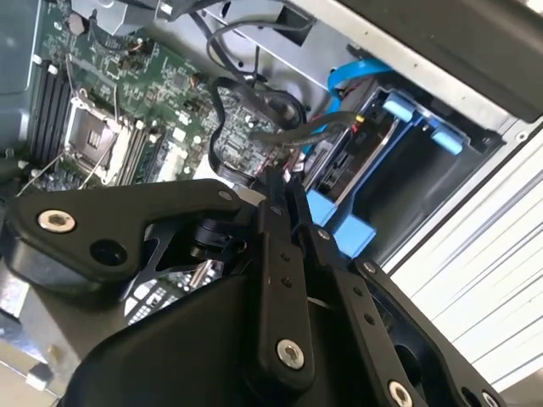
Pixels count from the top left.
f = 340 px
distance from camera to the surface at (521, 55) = 14.7 centimetres.
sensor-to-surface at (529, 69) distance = 14.7 centimetres.
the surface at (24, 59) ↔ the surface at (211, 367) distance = 45.9 centimetres.
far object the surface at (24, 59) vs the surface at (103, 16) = The surface at (24, 59).
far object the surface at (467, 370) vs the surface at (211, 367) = The surface at (467, 370).
